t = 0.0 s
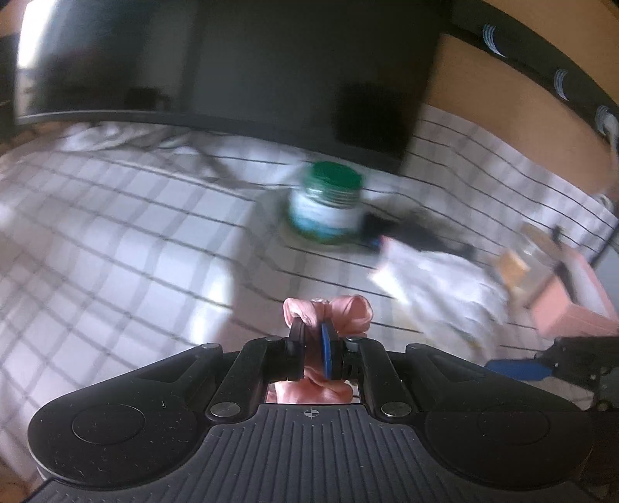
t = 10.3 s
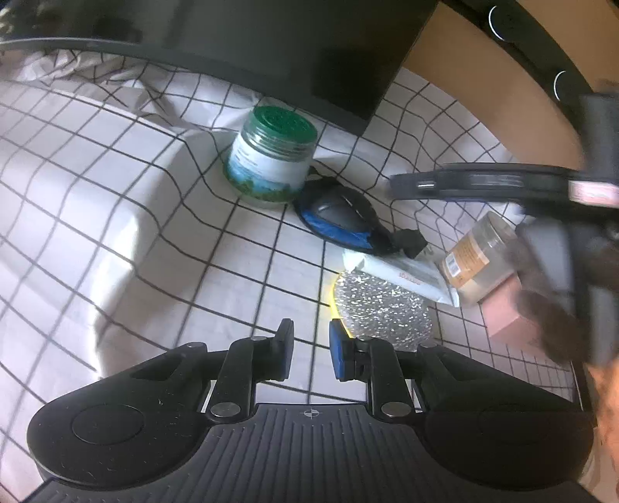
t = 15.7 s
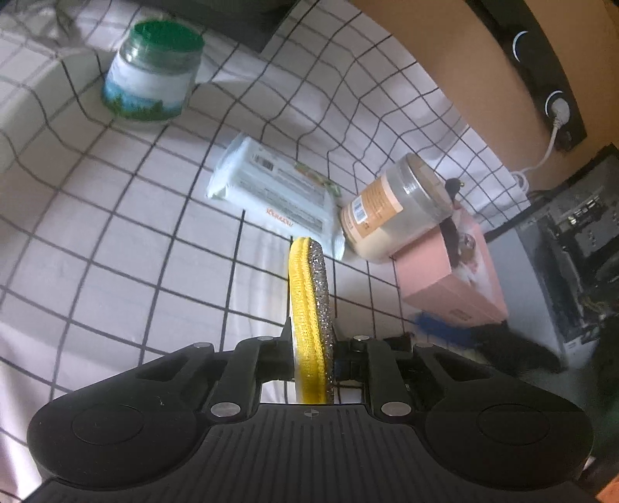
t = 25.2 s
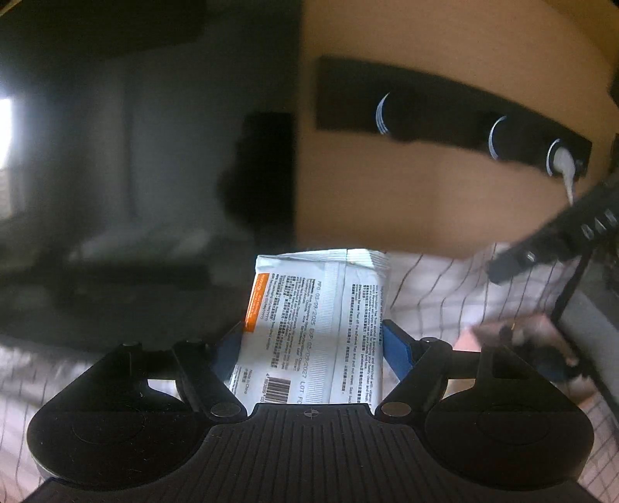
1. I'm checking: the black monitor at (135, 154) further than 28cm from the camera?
no
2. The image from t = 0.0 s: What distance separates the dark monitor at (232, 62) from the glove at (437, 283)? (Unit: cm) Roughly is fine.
About 33cm apart.
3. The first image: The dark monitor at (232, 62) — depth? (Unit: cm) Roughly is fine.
27cm from the camera.
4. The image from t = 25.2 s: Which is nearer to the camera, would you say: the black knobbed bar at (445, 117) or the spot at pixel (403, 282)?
Going with the black knobbed bar at (445, 117).
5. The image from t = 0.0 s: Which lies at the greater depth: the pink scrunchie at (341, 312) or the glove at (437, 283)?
The more distant is the glove.
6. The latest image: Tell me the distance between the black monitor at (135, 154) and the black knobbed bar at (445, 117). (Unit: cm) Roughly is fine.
Around 32cm.
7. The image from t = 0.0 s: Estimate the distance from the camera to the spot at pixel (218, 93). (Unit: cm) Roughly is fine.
29cm from the camera.
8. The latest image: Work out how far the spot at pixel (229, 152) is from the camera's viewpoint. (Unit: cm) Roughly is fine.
Maybe 18cm.
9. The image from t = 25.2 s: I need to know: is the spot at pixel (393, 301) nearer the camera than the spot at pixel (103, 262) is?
no
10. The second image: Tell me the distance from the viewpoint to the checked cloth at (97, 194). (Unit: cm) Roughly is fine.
About 17cm.
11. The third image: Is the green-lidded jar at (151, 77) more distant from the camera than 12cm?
yes
